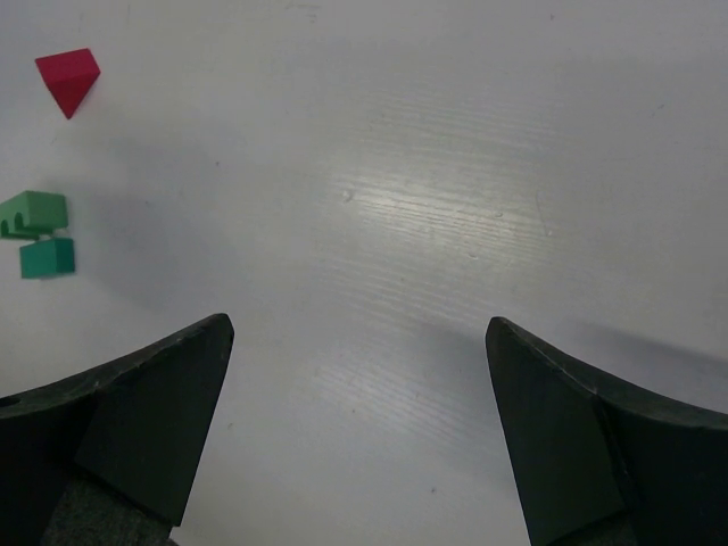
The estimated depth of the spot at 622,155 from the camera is 19 cm.
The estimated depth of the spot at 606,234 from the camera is 20 cm.
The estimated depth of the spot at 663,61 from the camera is 19 cm.
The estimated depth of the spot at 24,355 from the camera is 43 cm.
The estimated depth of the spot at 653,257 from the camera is 19 cm.
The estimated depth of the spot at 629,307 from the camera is 19 cm.
